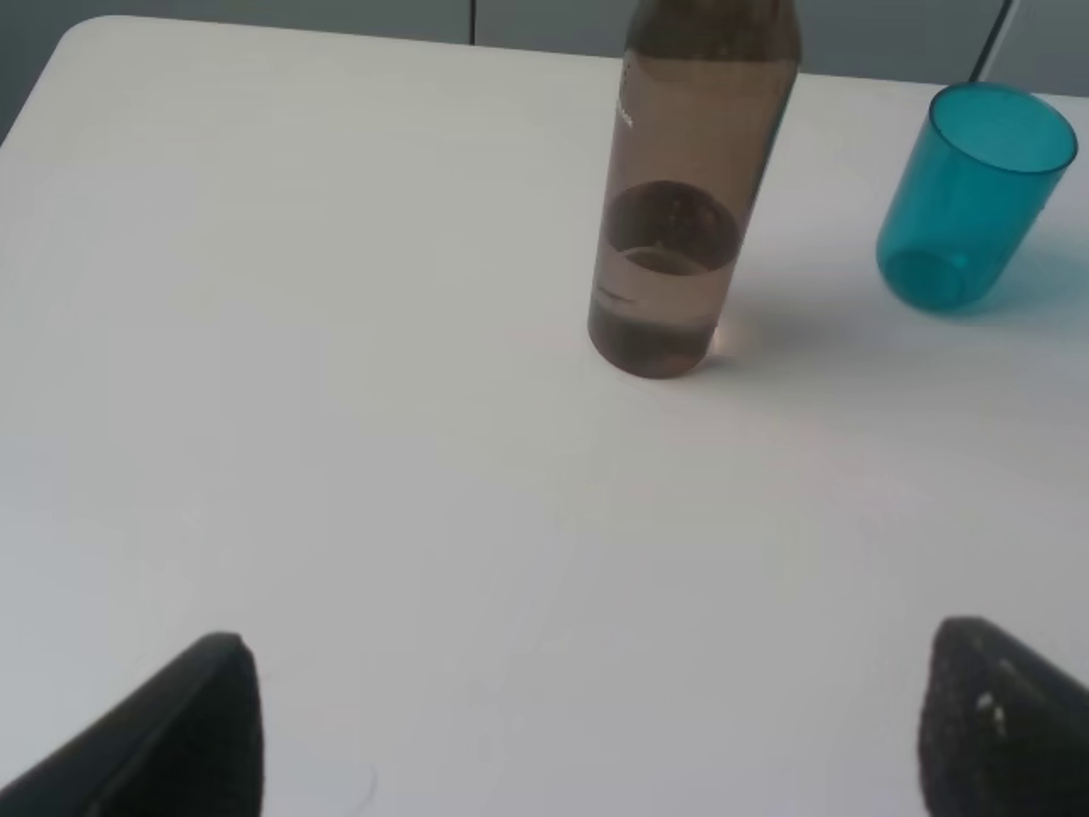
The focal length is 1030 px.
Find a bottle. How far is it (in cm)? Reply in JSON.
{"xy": [708, 63], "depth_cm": 37.1}
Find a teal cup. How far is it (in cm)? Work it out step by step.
Position in the image: (996, 148)
Opposite edges: (909, 160), (1026, 234)
Size in the image = √((1026 - 909)² + (234 - 160)²) = 138 px
True size ≈ 6.3 cm
Distance = focal length × true size / size in the image = 1030 × 6.3 / 138 = 47.0 cm
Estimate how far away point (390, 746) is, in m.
0.368
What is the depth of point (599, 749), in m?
0.375
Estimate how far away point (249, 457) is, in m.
0.440
